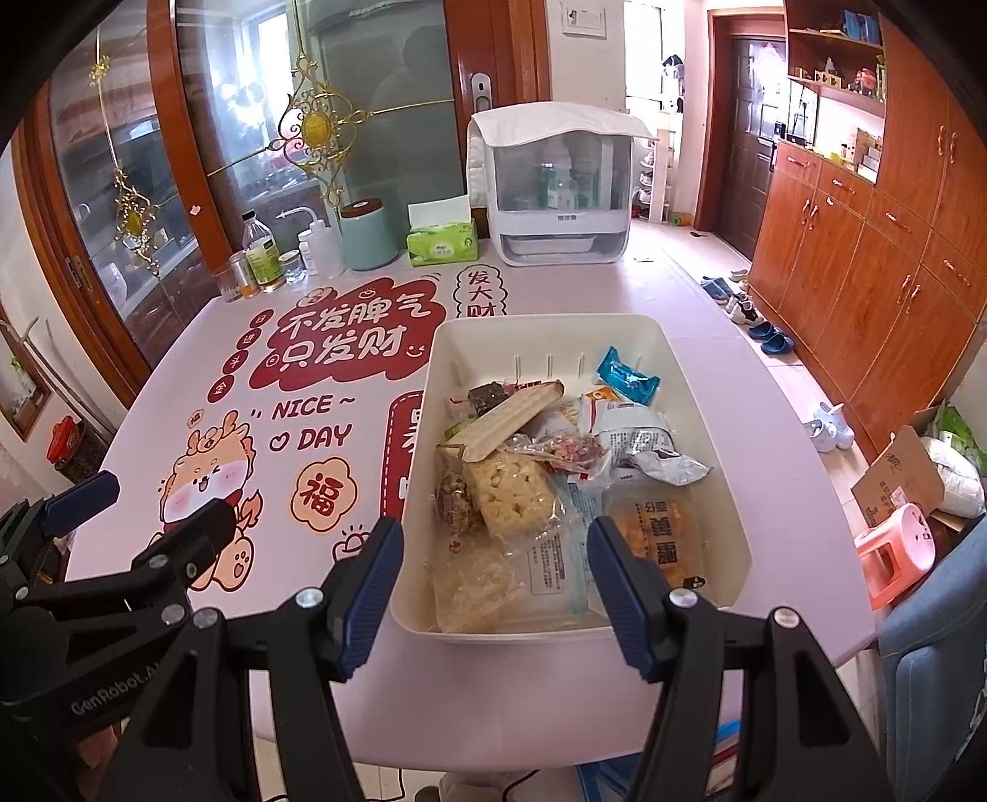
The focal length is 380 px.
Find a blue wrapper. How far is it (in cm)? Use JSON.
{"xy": [628, 382], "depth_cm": 39.1}
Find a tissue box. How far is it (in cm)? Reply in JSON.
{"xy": [447, 243], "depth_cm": 64.4}
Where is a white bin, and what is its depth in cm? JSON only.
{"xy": [474, 352], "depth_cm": 42.2}
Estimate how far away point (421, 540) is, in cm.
26.9
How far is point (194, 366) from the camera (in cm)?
55.7
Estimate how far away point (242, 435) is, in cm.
42.9
